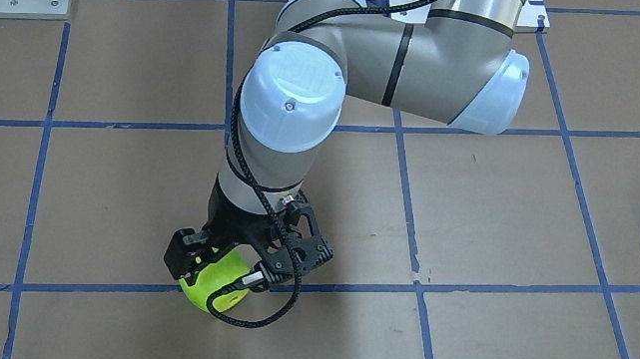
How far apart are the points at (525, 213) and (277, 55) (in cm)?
52.8
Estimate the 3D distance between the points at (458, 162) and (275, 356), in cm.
37.2
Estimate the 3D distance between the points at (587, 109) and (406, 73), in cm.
55.4
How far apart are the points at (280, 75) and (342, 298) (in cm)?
41.4
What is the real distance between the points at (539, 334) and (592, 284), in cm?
10.1
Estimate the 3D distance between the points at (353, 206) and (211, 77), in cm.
28.7
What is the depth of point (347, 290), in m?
0.860
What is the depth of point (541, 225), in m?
0.920
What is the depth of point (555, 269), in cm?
88.3
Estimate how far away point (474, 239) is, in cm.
90.1
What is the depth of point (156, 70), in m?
1.018
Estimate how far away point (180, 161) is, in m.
0.941
